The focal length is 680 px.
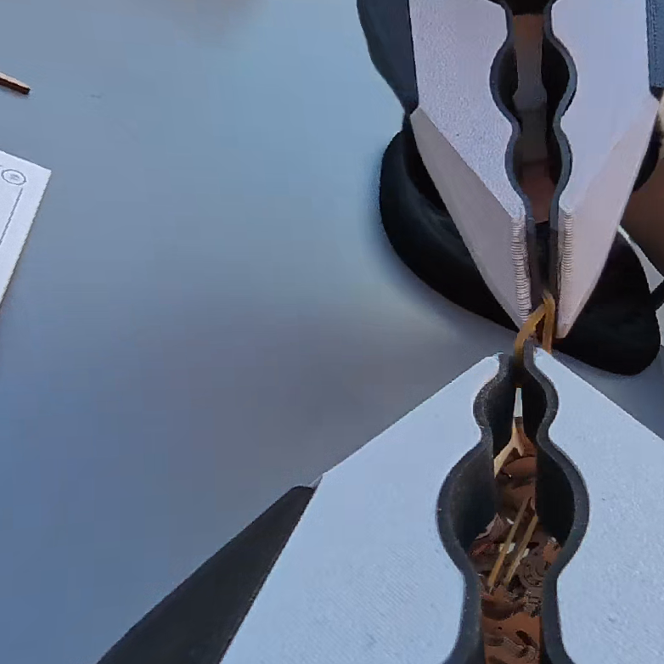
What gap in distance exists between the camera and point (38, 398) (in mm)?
225

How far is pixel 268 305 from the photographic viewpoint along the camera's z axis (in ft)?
0.933

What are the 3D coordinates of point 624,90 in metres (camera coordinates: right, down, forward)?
(0.072, -0.058, 0.161)

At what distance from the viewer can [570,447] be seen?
0.096m

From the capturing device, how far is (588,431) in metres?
0.098

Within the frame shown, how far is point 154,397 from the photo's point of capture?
0.783ft

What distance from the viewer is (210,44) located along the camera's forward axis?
37.2 cm

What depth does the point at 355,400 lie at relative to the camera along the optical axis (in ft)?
0.892

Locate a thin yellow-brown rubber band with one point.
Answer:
(537, 329)

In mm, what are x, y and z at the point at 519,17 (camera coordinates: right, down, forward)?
(58, -92, 208)

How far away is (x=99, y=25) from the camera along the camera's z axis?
34.3 cm
